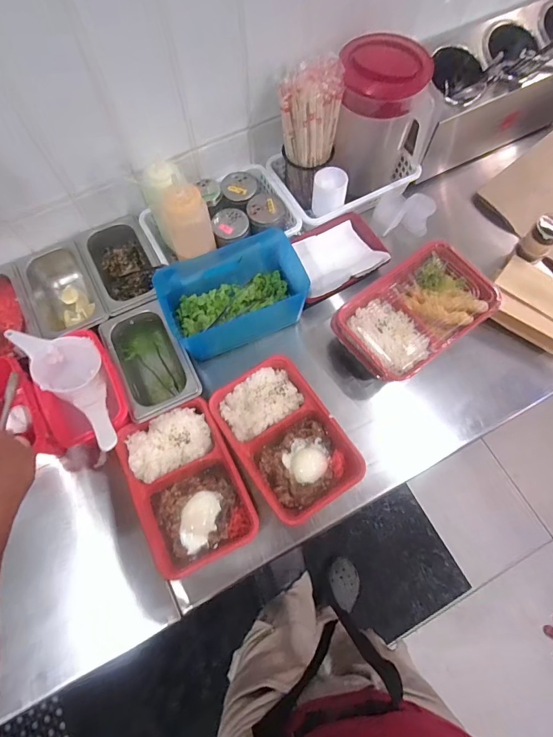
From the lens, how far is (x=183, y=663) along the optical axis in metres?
1.13

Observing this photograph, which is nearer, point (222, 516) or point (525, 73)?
point (222, 516)

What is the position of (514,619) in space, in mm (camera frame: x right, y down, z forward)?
(681, 719, 1136)

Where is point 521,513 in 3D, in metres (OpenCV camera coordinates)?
(0.782, 0.463, 1.265)

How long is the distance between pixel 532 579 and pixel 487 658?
27.0 cm

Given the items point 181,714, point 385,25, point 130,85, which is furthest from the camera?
point 181,714

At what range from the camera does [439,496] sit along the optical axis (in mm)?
1279

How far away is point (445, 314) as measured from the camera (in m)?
0.57

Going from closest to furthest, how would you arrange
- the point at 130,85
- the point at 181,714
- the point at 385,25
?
the point at 130,85 → the point at 385,25 → the point at 181,714

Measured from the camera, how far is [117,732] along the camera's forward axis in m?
1.11

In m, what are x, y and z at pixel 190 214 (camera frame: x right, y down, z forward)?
(-0.120, -0.214, 0.550)

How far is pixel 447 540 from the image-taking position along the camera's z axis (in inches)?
48.91

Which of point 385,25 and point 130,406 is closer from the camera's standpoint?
point 130,406

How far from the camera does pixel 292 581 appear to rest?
1133mm

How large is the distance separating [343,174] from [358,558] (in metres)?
1.12

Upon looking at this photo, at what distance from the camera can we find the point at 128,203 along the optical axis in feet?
2.16

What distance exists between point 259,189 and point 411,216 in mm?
279

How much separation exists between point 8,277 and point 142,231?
8.78 inches

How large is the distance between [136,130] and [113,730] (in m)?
1.48

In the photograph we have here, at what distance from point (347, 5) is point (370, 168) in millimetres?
223

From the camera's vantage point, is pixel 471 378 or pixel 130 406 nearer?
pixel 130 406

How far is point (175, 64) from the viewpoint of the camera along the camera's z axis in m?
0.53

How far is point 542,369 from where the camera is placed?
2.093ft
